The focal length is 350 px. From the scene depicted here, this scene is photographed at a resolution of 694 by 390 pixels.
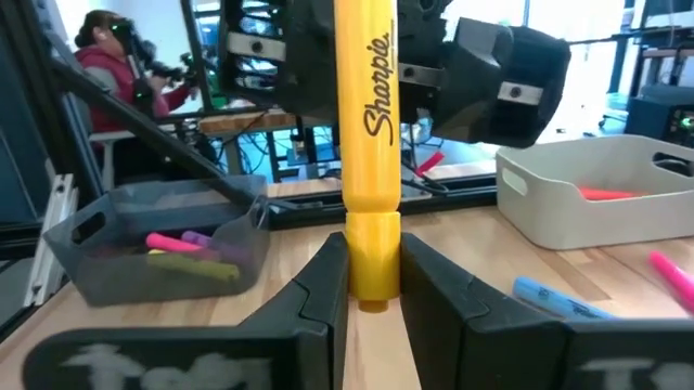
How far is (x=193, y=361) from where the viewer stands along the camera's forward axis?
0.116 feet

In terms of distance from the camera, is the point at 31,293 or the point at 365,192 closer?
the point at 365,192

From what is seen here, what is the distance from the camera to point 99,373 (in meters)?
0.04

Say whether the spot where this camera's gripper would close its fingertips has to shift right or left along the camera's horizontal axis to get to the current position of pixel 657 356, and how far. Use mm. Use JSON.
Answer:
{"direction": "right", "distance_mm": 22}

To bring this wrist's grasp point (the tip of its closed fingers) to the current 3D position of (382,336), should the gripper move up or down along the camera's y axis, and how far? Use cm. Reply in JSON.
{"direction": "down", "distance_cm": 9.8}

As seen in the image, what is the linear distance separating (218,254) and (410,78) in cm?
23.5

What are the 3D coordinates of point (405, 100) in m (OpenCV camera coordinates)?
(0.034, -0.051, 0.197)

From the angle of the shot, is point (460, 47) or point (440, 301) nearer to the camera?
point (440, 301)

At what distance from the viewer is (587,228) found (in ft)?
1.17

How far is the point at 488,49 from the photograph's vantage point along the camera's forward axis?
6.90 inches

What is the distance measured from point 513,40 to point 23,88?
19.25 inches

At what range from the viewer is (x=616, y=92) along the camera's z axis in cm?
380.0

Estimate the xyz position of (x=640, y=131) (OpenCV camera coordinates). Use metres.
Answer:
(2.362, -0.480, 2.789)

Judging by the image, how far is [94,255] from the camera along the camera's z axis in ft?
1.27

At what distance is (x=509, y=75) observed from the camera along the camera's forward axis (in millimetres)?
188

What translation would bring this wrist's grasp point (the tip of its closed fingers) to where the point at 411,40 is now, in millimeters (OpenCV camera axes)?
(26, -102, 85)

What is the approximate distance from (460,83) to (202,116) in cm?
149.0

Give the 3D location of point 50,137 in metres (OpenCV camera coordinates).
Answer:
(-0.339, -0.063, 0.404)

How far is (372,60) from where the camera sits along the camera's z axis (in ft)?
0.31

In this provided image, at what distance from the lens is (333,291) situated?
0.07 m

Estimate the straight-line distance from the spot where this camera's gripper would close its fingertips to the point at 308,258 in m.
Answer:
0.31

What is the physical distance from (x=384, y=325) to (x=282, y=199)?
0.27 meters

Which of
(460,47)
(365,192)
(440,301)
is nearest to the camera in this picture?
(440,301)

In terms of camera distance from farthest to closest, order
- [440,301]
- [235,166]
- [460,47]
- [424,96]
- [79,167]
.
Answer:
[235,166] → [79,167] → [424,96] → [460,47] → [440,301]

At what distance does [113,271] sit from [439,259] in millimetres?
344

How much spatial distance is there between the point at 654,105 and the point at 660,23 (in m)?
1.03

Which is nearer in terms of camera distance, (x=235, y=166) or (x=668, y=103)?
(x=235, y=166)
